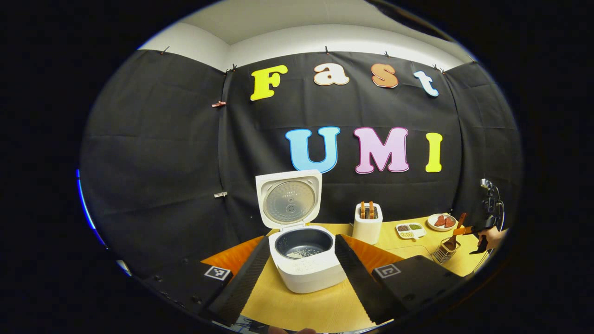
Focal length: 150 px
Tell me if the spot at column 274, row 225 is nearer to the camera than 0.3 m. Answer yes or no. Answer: No
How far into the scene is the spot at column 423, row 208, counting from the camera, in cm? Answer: 69.5 cm
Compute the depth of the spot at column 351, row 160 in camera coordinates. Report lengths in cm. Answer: 83.5 cm
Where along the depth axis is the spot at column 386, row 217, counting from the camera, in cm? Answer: 79.2 cm
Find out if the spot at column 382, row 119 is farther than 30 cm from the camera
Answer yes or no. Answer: Yes
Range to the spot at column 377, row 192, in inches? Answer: 31.7 in
